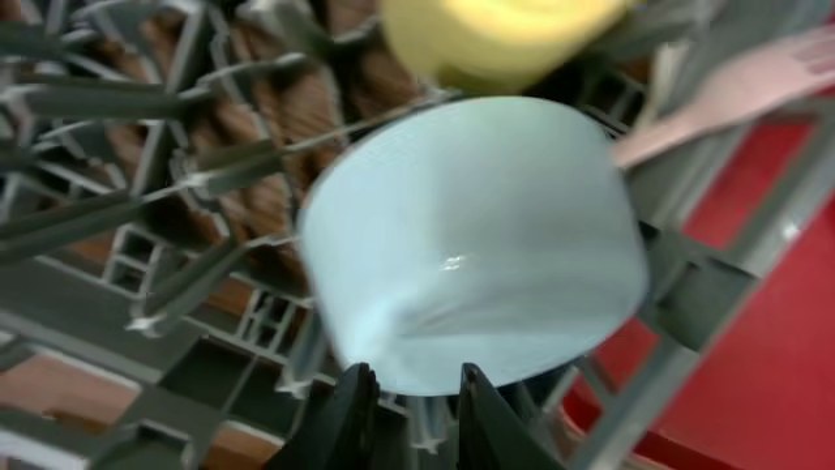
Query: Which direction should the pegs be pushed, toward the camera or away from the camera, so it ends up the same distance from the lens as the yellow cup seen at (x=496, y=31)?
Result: toward the camera
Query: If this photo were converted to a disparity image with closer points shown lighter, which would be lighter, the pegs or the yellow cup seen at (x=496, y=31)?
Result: the yellow cup
